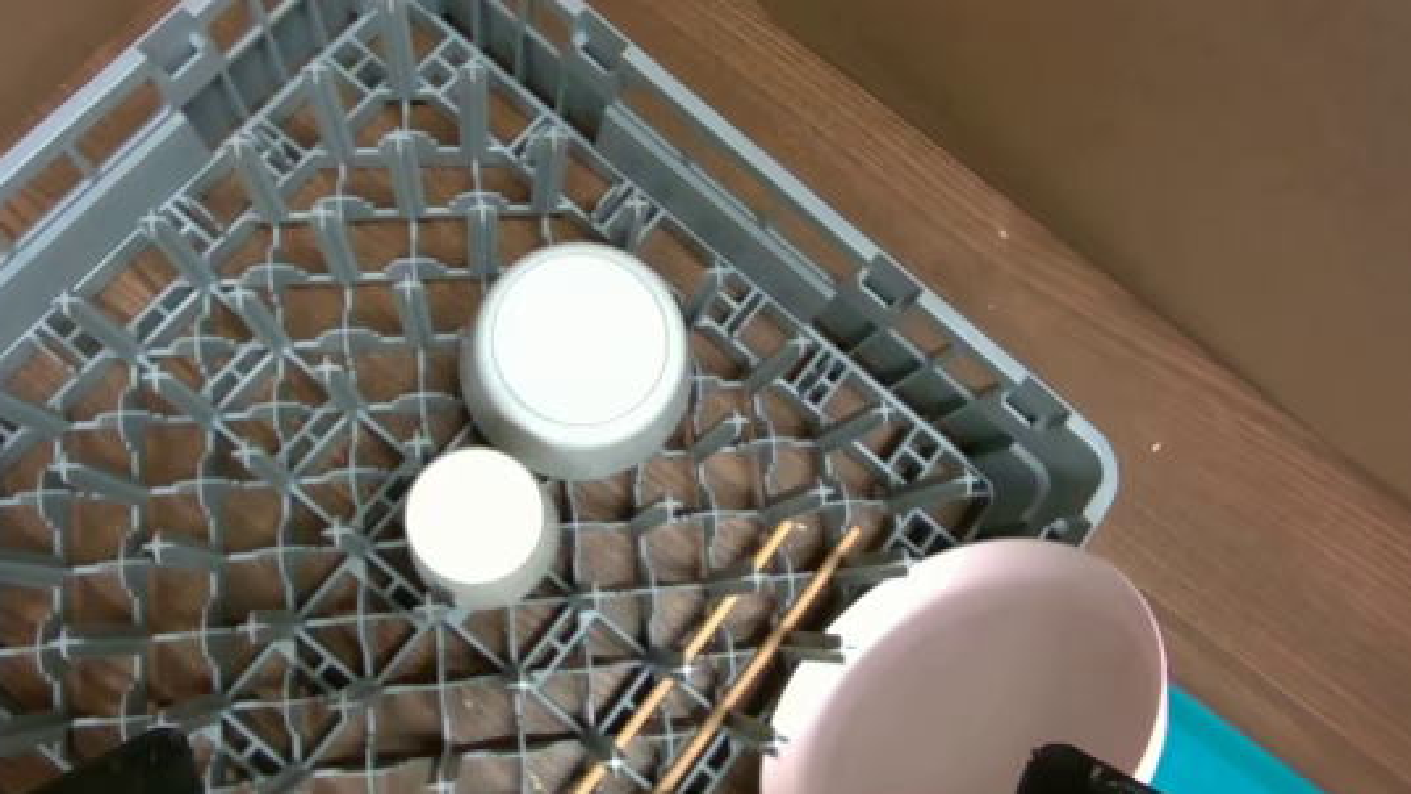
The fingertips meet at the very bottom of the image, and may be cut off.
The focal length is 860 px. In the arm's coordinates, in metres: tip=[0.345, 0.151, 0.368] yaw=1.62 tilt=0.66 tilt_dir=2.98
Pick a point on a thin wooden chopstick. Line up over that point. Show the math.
Thin wooden chopstick: at (781, 535)
Going straight down, the gripper lands at: (494, 667)
Error right in the picture ≈ 0.154 m
Error up in the picture ≈ 0.074 m
Picture right, in the arm's axes = (cos(yaw), sin(yaw)) = (cos(1.62), sin(1.62)) = (-0.049, 0.999)
Picture up, in the arm's axes = (-sin(yaw), cos(yaw)) = (-0.999, -0.049)
Move = error right × picture right + error up × picture up = 0.154 × (-0.049, 0.999) + 0.074 × (-0.999, -0.049) = (-0.081, 0.150) m
New position = tip + move = (0.345, 0.151) + (-0.081, 0.150) = (0.264, 0.301) m
Length of the move = √((-0.081)² + 0.150²) = 0.170 m
Lined up already (within 0.02 m)? 0.170 ≥ 0.02, so no
